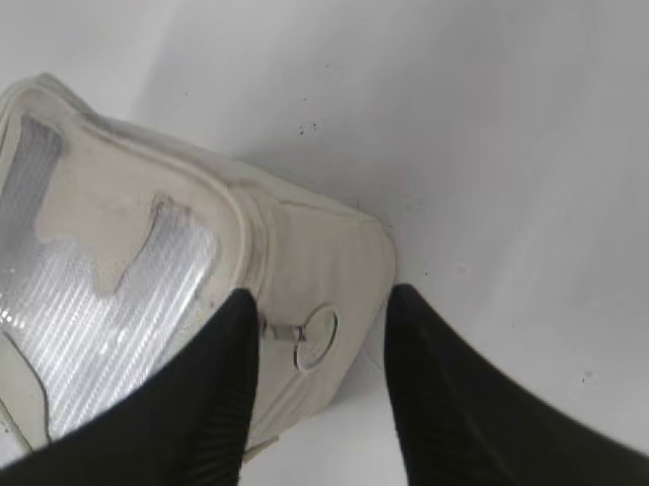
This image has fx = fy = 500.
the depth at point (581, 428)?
The depth is 0.066 m.
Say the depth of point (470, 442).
Its depth is about 0.062 m.
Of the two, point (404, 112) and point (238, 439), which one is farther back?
The farther one is point (404, 112).
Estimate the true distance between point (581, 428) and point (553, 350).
Estimated: 0.173 m.
